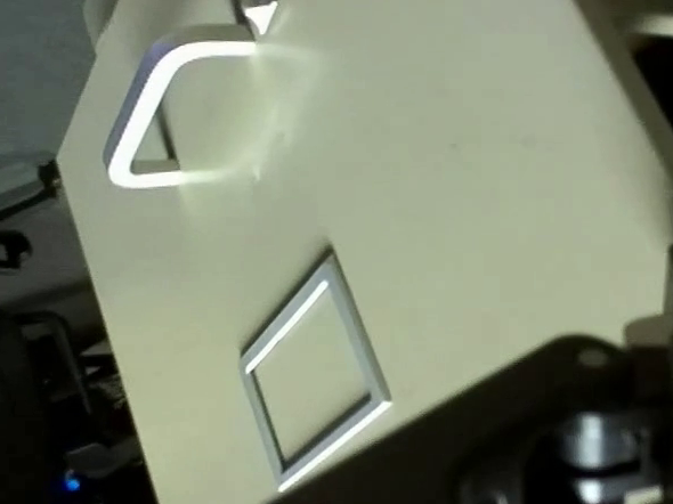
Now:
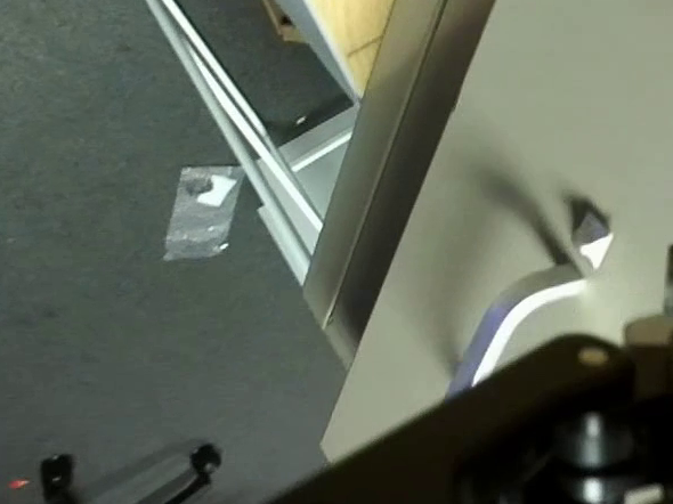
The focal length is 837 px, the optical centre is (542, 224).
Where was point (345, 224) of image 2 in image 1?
out of view
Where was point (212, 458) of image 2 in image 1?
[57, 173]
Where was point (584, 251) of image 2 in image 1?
[250, 13]
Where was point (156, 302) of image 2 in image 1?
[11, 1]
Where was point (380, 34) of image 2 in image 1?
out of view
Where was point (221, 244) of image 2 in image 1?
out of view
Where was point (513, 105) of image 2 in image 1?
out of view
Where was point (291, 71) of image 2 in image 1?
out of view
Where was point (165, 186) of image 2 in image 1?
out of view
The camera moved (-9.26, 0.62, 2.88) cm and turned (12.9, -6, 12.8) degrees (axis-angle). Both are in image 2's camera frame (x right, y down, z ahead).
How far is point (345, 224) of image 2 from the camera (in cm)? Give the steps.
Same point in image 1: out of view, so can't triangulate
Estimated depth ~ 52.1 cm
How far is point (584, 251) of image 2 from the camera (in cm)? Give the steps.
Same point in image 1: (250, 13)
Lens distortion: small
With the camera's turn undone = (250, 13) rotated by (-12.9, 6, -12.8) degrees = (333, 264)
Parallax in x = 333 - 584 = -251 px
Pixels from centre = 333 - 542 = -209 px
Depth = (focal length * move right - pixels from centre * move ahead) / parallax = (837 * (-9.26) - (-209) * 2.88) / (-251) = (-7750.62 - (-601.92)) / (-251) = -7148.7 / (-251) = 28.5 cm
